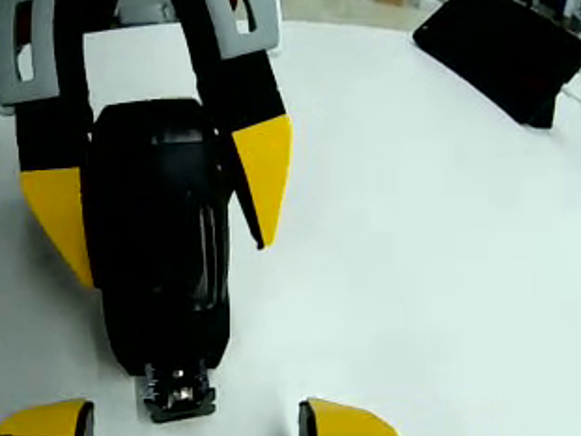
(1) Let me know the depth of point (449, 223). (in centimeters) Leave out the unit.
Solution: 22.6
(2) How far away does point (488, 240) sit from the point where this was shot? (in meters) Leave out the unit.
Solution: 0.222
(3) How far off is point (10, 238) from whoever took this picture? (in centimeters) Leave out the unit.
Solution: 16.9
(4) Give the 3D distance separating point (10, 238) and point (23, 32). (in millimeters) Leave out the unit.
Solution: 120
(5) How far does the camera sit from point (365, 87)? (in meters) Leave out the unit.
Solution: 0.346
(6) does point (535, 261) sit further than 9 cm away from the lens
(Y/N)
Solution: Y
